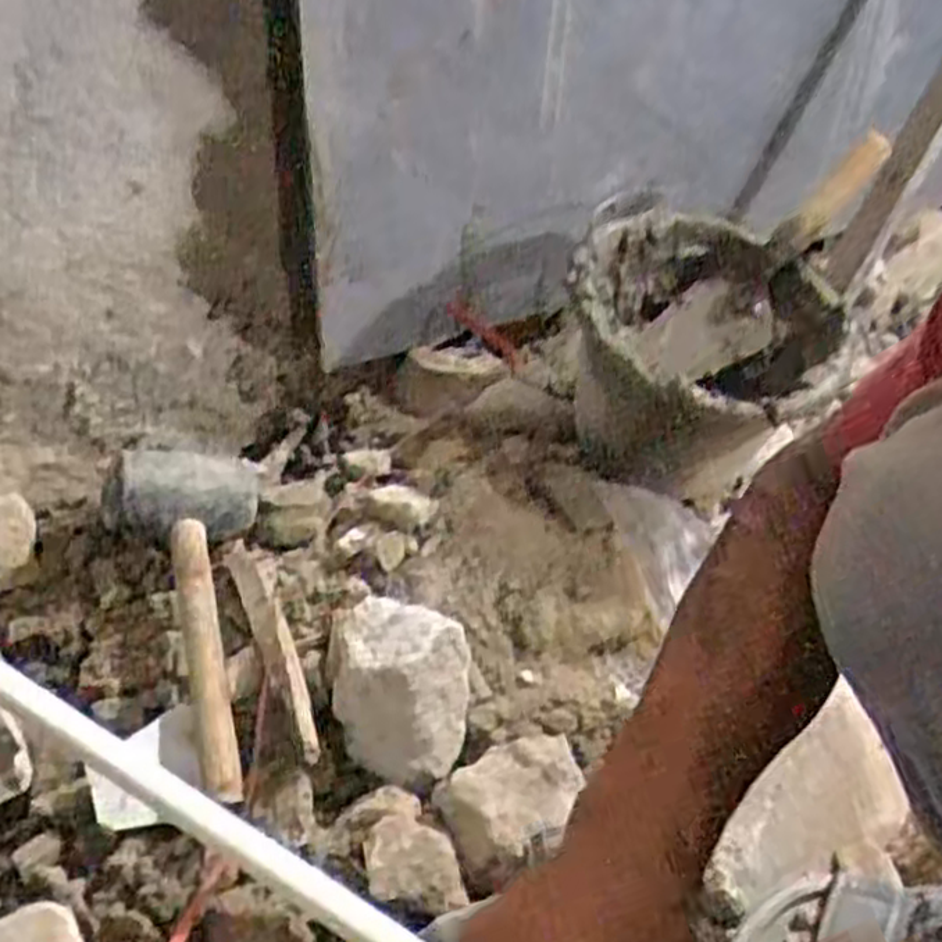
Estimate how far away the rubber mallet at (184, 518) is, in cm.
72.5
